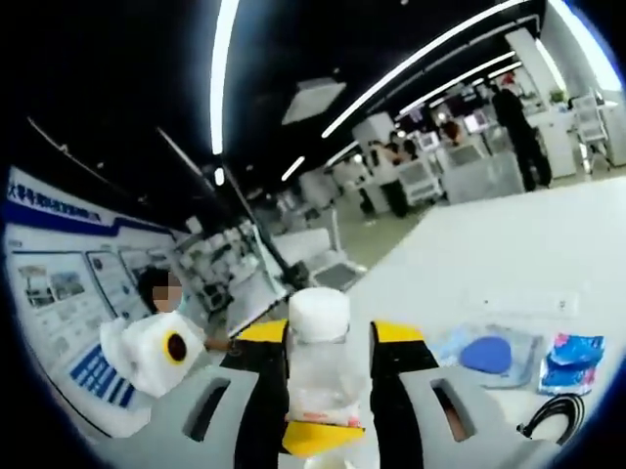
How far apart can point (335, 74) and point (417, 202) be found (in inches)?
95.30

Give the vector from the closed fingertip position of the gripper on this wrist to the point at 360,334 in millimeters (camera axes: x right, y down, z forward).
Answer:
(85, 236, 378)

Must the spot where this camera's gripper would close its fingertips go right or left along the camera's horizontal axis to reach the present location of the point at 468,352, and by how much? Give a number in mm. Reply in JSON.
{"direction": "right", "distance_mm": 249}

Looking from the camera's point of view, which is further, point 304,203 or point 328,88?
point 304,203

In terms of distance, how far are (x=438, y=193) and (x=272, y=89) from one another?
2.778 metres

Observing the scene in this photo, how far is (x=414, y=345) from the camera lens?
7.9 centimetres

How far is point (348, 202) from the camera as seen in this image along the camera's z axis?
4539mm

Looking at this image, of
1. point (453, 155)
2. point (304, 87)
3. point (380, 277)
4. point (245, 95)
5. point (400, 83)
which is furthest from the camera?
point (400, 83)

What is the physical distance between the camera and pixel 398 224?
3.358 meters

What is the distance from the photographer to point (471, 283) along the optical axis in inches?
16.55

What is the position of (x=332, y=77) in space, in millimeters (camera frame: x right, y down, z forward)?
(116, -2470, 2760)

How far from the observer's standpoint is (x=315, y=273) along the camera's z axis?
1.619 meters

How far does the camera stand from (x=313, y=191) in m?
4.552

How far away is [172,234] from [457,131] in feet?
18.954

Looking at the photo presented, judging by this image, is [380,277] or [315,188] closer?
[380,277]

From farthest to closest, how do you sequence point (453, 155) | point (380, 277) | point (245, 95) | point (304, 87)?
point (304, 87) > point (245, 95) > point (453, 155) > point (380, 277)

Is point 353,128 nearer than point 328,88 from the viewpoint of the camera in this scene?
No

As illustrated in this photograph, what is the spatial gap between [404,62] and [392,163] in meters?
2.099

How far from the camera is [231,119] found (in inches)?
105.34

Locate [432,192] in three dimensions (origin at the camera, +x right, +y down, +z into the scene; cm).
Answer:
(143.3, -46.4, 247.3)

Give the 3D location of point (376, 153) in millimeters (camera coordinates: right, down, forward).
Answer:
(862, -1249, 3277)

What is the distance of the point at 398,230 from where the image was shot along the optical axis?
313.2 cm

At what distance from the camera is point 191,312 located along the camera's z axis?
2.869 m

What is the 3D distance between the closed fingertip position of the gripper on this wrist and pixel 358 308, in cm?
54.8

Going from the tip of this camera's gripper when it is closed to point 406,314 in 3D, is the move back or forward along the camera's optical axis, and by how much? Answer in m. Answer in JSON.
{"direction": "forward", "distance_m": 0.355}

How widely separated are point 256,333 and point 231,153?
13.456ft

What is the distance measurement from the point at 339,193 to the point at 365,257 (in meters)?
2.083
